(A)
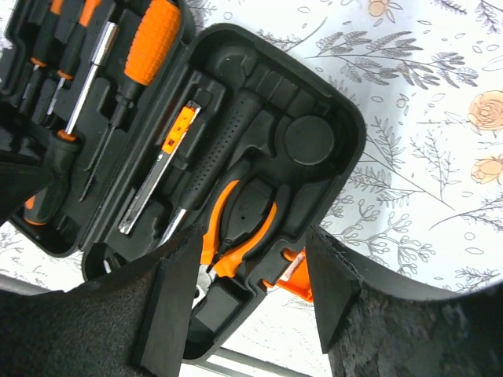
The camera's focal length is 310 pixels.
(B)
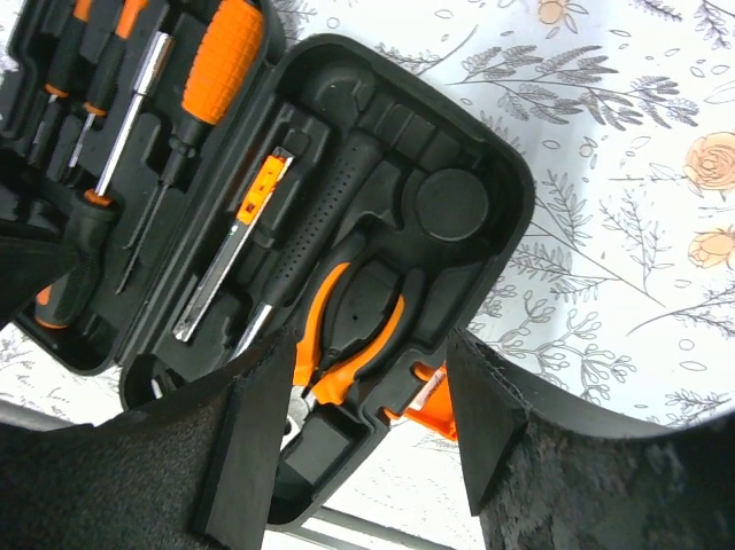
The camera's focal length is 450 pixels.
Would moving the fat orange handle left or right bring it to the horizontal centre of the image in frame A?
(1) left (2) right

(2) right

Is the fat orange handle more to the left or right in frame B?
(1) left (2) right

(1) left

